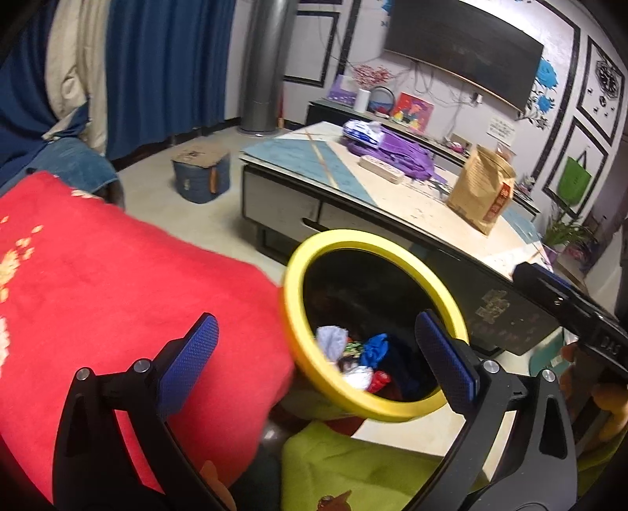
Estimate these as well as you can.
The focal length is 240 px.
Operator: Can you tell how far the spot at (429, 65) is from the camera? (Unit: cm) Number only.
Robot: 133.4
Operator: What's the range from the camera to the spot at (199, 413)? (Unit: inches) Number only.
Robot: 4.6
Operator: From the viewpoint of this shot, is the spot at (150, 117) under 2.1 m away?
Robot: yes
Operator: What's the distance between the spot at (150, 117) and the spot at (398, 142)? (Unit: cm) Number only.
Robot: 169.4
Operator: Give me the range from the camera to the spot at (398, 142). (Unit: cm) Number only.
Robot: 92.6
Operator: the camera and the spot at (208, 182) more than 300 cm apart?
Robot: no
